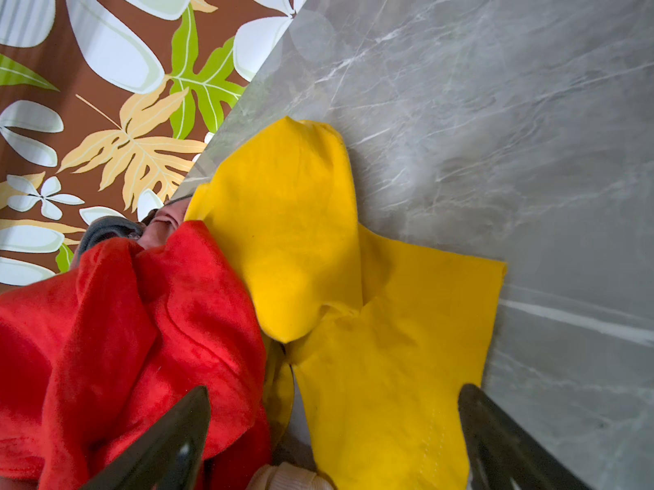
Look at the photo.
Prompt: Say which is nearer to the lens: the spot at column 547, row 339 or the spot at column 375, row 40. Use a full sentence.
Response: In the depth comparison of the spot at column 547, row 339 and the spot at column 375, row 40, the closer one is the spot at column 547, row 339.

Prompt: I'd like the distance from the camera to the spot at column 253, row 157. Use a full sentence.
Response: The estimated depth of the spot at column 253, row 157 from the camera is 19.0 centimetres.

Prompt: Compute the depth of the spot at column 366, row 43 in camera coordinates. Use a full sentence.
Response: Looking through the camera, the spot at column 366, row 43 is about 27.2 centimetres away.

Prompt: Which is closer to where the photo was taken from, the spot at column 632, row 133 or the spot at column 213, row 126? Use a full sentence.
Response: From the camera's viewpoint, the closer of the spot at column 632, row 133 and the spot at column 213, row 126 is the spot at column 632, row 133.

